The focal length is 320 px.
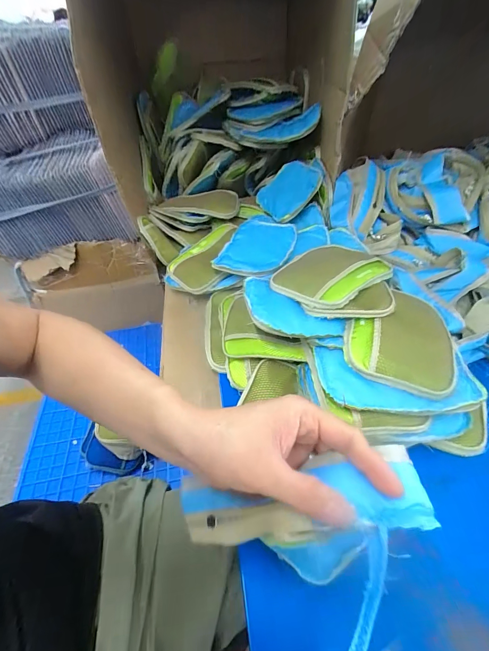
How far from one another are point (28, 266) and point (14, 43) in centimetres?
57.3

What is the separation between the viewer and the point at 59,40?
2.526ft

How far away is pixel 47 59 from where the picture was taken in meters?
0.81

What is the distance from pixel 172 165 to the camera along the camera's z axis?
798 millimetres

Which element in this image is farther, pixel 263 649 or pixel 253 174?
pixel 253 174

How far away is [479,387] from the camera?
15.32 inches

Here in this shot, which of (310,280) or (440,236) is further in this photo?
(440,236)

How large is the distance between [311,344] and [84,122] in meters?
0.96

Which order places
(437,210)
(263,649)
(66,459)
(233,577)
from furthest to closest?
(66,459) → (437,210) → (233,577) → (263,649)

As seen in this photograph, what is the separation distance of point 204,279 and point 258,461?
47.7cm

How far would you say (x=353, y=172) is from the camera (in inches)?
28.25

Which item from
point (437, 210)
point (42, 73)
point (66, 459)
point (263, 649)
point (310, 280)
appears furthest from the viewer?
point (42, 73)

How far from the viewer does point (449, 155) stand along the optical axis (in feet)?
2.32

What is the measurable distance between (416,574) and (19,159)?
1.14 m

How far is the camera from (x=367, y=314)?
1.419ft

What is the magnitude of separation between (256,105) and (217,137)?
145 millimetres

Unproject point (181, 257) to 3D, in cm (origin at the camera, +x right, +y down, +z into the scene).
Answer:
(-13.7, -14.7, 68.6)

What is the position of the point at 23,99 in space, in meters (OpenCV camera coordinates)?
(-0.575, -0.589, 0.825)

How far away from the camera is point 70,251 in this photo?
0.88 m

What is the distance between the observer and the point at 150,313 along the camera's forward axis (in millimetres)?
1047

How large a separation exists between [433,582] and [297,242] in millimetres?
539

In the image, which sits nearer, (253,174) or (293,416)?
(293,416)

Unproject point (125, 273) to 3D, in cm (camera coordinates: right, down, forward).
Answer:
(-35.9, -15.6, 95.3)
